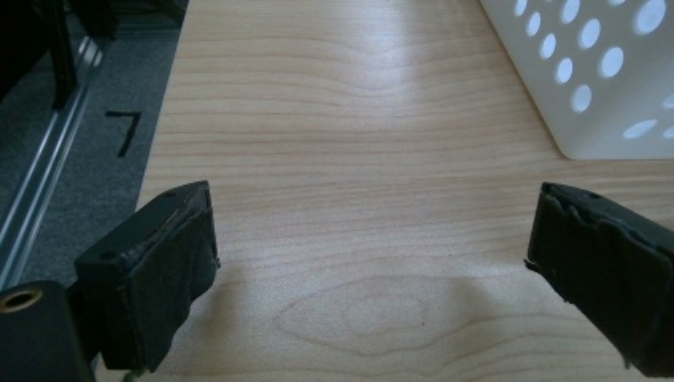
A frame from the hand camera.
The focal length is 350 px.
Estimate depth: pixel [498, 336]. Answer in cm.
About 10.0 cm.
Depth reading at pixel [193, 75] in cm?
I'd estimate 15.1 cm.
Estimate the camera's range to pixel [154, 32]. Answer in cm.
Close to 116.4 cm.
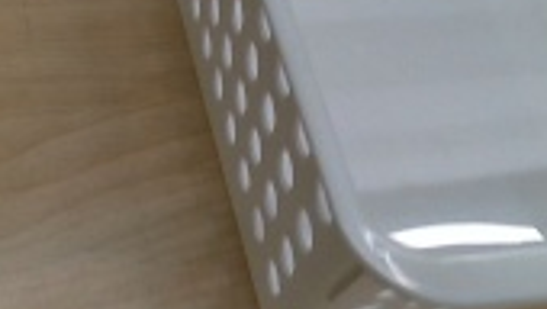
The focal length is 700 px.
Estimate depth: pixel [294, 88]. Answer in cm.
About 13.6 cm.
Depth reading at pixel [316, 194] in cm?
I'd estimate 14.1 cm.
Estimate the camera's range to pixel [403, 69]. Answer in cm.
Close to 25.5 cm.
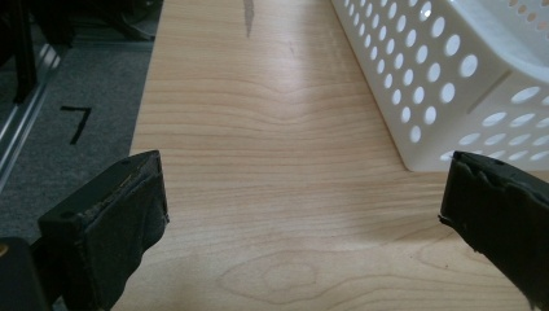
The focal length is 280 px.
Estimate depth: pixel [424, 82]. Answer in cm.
About 14.9 cm.
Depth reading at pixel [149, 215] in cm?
I'd estimate 7.9 cm.
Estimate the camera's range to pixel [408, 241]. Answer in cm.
Close to 14.4 cm.
